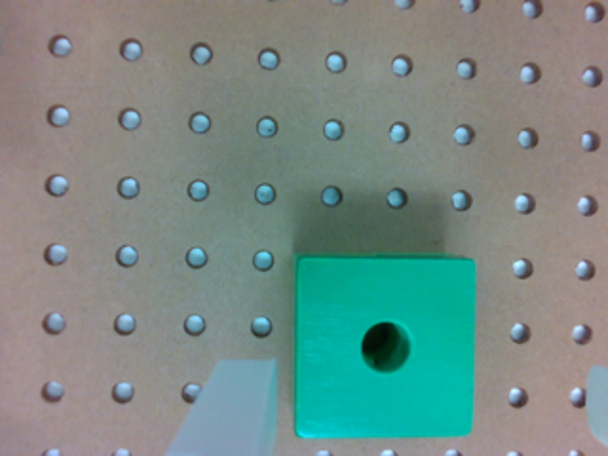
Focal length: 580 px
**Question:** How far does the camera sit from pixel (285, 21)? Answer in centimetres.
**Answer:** The depth is 22.1cm.

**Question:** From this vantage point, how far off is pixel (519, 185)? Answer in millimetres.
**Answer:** Somewhere near 229mm.

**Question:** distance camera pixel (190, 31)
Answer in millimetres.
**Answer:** Roughly 218mm from the viewpoint.

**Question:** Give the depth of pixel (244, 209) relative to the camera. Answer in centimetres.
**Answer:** Looks like 22.1cm.

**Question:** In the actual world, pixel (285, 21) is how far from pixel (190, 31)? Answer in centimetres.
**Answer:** They're about 3.6cm apart.

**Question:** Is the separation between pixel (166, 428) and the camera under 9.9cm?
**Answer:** no

